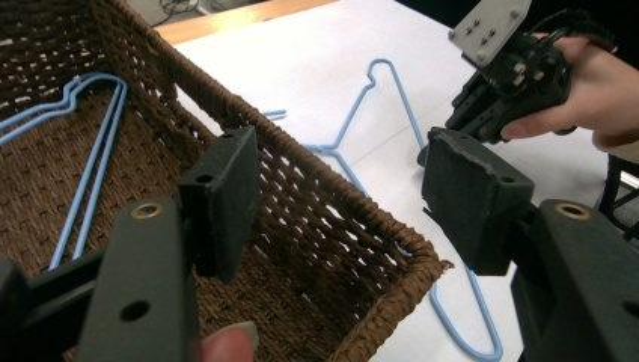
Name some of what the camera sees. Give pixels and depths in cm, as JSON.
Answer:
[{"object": "wicker basket", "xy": [362, 219], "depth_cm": 15.7}]

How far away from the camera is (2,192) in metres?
0.26

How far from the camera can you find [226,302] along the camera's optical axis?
22.4cm

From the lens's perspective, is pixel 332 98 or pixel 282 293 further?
pixel 332 98

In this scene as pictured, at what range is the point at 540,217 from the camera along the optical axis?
0.240 ft

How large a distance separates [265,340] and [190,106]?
259 mm

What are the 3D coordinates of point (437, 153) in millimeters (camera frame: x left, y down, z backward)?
(-38, -9, -106)

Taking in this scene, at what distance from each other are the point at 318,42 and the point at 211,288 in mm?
395

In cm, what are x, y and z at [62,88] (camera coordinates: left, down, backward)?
(26.6, -9.6, -33.5)

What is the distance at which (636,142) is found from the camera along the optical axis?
0.908 ft

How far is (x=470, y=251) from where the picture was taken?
0.290 feet

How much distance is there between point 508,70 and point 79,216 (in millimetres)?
350

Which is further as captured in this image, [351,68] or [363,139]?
[351,68]

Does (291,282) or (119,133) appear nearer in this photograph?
(291,282)

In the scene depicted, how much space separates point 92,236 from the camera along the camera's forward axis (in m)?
0.24

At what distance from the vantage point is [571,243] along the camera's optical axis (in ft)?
0.21

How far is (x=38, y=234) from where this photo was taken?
23.8cm

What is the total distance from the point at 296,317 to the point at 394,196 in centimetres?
14.8
